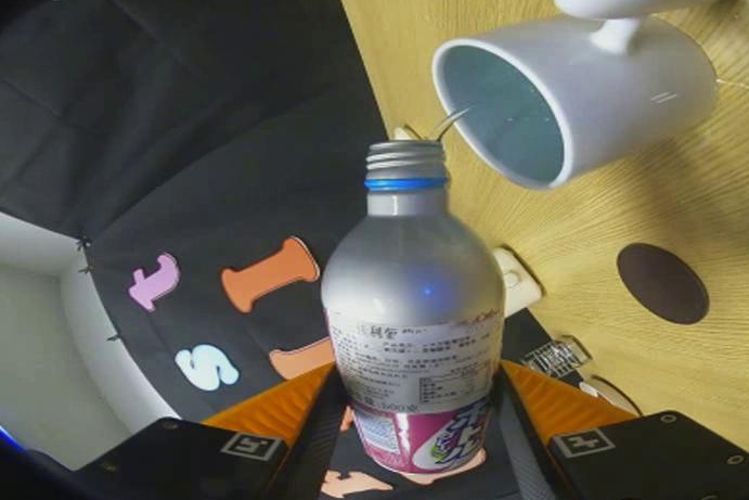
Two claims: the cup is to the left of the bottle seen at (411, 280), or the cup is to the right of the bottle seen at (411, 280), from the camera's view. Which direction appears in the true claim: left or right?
right
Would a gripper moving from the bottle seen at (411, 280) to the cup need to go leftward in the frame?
no
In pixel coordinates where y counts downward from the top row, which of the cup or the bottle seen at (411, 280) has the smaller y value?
the cup
